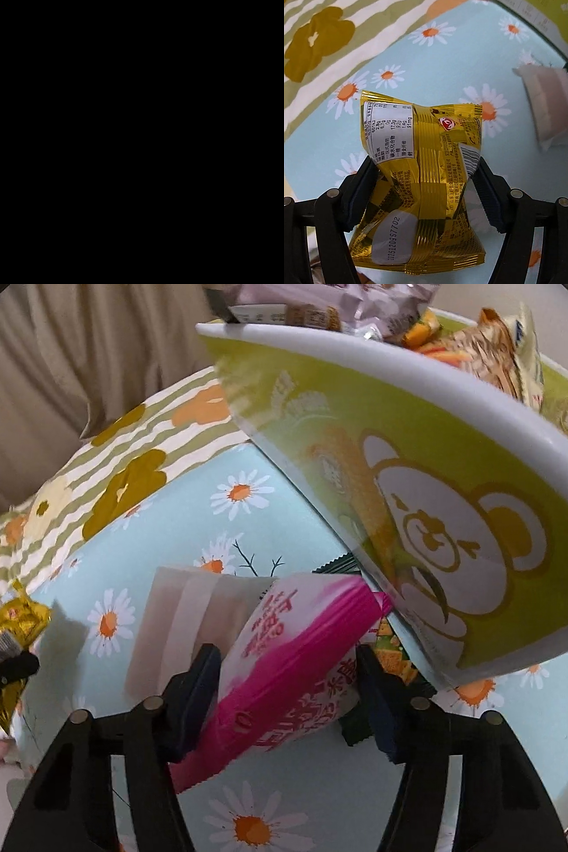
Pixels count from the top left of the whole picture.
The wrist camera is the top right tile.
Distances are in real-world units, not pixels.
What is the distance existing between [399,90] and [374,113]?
3.28 inches

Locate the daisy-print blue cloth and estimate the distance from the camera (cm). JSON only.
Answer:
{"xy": [454, 54], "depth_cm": 18.5}

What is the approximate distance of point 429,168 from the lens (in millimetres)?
84

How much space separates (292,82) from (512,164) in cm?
50.9

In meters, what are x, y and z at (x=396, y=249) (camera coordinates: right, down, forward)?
(-0.013, 0.050, 0.069)

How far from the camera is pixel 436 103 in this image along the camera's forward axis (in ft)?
0.567

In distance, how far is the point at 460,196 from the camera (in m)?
0.083

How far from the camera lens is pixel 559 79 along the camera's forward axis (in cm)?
14.8

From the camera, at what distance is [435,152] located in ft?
0.290

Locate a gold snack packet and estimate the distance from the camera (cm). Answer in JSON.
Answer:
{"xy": [419, 176], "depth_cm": 8.2}

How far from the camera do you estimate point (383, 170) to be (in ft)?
0.283

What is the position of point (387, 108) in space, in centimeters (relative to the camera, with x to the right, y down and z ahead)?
(-2.3, -2.0, 10.1)

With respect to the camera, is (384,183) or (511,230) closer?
(511,230)

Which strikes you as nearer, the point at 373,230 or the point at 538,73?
the point at 373,230

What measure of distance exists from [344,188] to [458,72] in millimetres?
162

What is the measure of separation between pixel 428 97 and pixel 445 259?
5.72 inches

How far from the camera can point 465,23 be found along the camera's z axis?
0.649 feet

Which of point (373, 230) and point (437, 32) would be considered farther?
point (437, 32)

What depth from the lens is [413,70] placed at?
0.587 ft
